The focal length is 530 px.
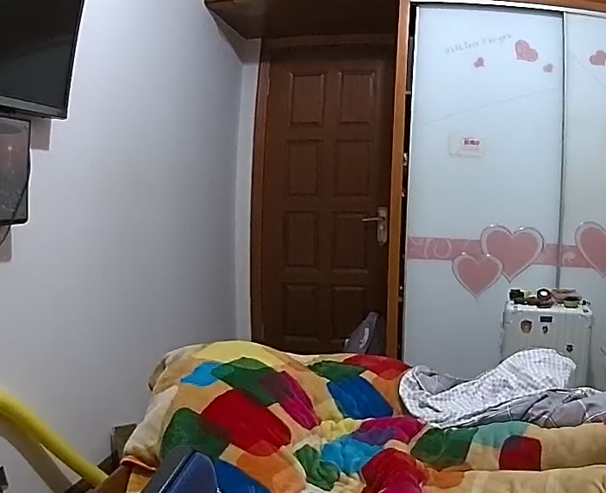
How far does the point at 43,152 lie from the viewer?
1.57 meters

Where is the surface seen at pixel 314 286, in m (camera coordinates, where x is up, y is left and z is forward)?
(-0.235, -0.066, 3.150)

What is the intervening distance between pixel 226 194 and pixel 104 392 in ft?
4.94

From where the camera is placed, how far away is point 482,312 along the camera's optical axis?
2.30 m

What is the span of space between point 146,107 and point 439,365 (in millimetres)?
1759

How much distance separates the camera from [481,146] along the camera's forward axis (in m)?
2.28

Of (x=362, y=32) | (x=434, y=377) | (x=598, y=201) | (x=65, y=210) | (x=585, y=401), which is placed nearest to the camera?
(x=585, y=401)

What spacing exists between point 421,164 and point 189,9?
1.40 metres

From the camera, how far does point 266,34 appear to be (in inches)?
121.35

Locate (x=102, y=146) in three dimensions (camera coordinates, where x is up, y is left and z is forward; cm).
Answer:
(38.0, 77.4, 189.2)

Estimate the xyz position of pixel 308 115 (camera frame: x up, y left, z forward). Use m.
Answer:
(0.781, -0.009, 3.116)

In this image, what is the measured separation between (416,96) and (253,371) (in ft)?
5.44

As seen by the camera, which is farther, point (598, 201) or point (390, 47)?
point (390, 47)

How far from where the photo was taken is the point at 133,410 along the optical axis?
81.91 inches

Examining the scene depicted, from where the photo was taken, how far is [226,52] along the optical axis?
292.9 centimetres

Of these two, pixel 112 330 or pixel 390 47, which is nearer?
pixel 112 330

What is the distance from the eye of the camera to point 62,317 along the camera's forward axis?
1.67 metres

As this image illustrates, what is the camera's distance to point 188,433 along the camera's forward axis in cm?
96.4

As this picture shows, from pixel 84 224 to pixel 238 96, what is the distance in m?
1.63

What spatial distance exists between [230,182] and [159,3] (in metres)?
1.25

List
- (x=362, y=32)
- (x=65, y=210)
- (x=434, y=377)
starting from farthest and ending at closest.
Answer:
(x=362, y=32)
(x=65, y=210)
(x=434, y=377)

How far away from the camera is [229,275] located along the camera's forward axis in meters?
3.16

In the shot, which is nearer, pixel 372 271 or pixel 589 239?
pixel 589 239
